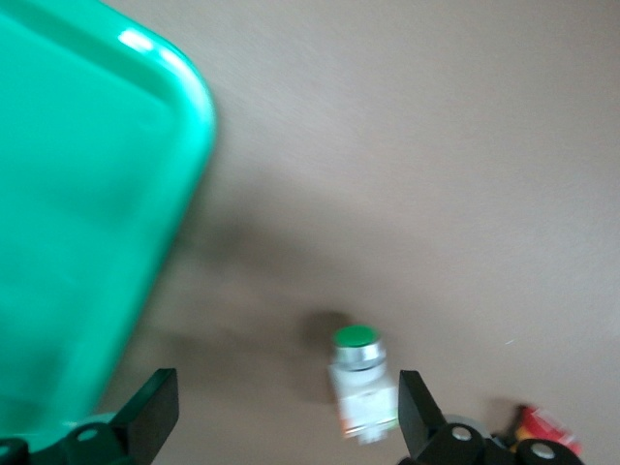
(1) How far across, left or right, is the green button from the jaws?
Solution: right 3.4 cm
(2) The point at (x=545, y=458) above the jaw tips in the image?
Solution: no
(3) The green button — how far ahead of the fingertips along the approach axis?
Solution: 6.8 cm
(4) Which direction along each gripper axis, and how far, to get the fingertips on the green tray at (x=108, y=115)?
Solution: left 9.6 cm / up 12.2 cm / forward 4.1 cm
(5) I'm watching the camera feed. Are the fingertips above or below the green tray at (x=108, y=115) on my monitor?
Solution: below
